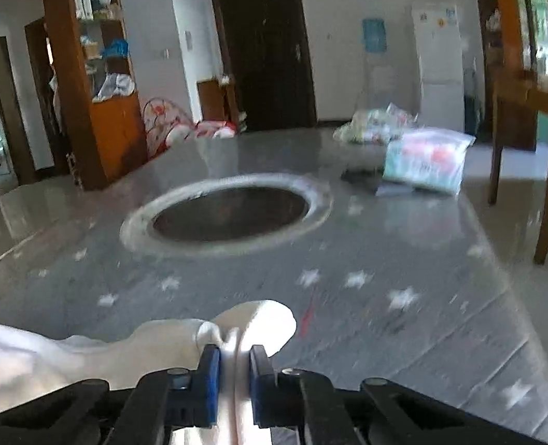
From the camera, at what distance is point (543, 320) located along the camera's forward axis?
1.174 meters

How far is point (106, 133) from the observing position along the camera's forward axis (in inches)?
129.26

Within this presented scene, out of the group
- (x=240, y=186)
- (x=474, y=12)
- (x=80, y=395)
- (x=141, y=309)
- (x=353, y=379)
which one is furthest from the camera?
(x=474, y=12)

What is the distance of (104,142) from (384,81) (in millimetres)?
2992

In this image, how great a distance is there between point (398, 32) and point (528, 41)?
56.57 inches

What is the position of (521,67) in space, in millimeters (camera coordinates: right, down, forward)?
(2526, -1622, 3086)

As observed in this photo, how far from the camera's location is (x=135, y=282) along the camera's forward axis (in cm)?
39.4

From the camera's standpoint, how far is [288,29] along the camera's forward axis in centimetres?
409.4

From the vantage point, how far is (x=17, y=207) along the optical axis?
332.4 centimetres

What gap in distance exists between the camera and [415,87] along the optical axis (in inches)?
148.06

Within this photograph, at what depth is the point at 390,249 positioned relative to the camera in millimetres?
406

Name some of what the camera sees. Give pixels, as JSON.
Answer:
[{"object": "garment", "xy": [26, 359]}]

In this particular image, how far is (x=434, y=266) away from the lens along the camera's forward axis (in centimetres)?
36.5

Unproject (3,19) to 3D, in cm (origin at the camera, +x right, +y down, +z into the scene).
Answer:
(-325.0, -268.7, 345.3)

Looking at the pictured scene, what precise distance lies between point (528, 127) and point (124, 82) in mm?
4055

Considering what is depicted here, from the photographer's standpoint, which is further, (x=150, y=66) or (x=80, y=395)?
(x=150, y=66)

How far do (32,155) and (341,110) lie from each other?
3.866 metres

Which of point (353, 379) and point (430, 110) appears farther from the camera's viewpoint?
point (430, 110)
